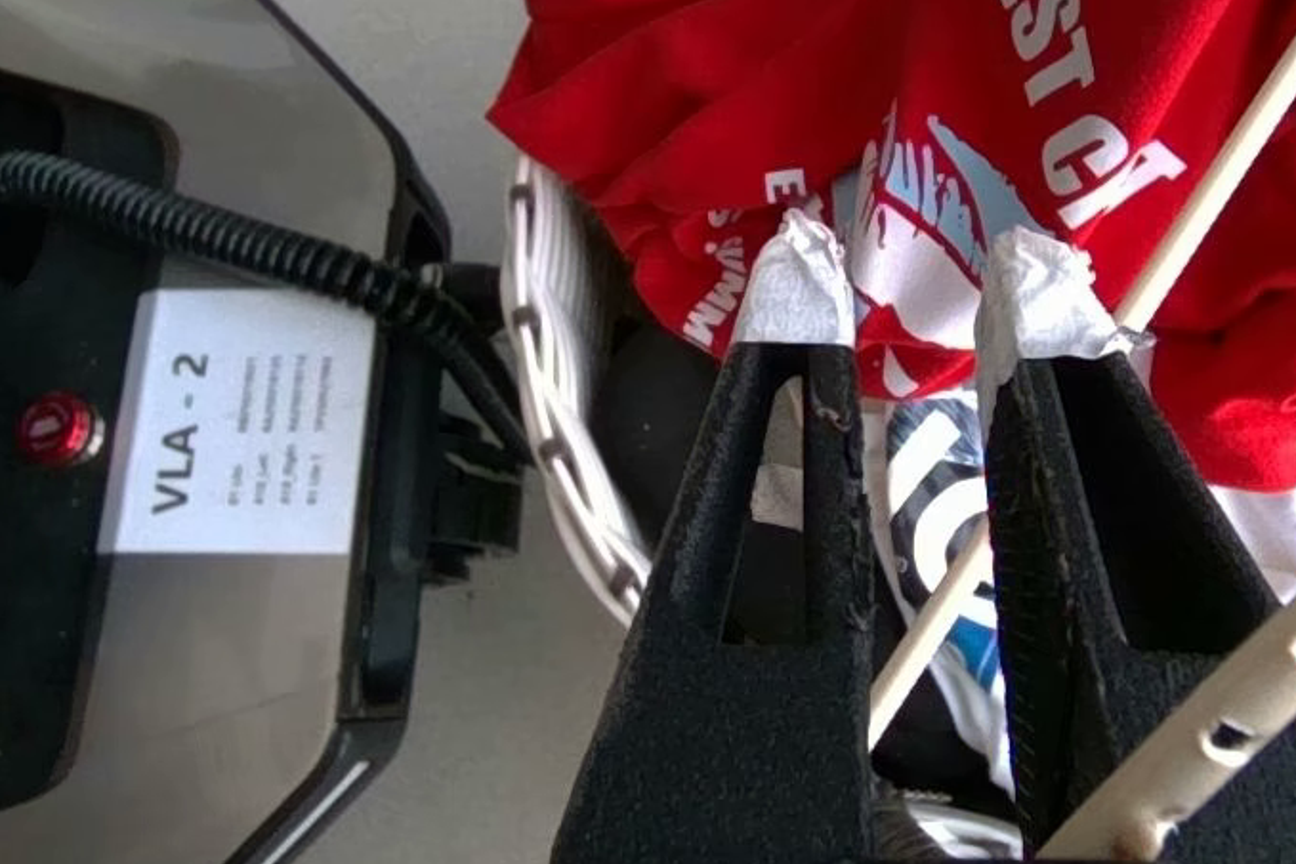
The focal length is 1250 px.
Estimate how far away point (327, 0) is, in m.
0.821
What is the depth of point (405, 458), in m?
0.482
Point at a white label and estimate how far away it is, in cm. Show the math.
Pixel: (249, 365)
Edge pixels: (226, 551), (256, 288)
Apparent span = √((256 − 226)² + (551 − 288)²) = 265 px
Physical span ≈ 10.1 cm
Distance from the camera = focal length × physical span / apparent span = 1250 × 10.1 / 265 = 47.6 cm
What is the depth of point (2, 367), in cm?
49.3
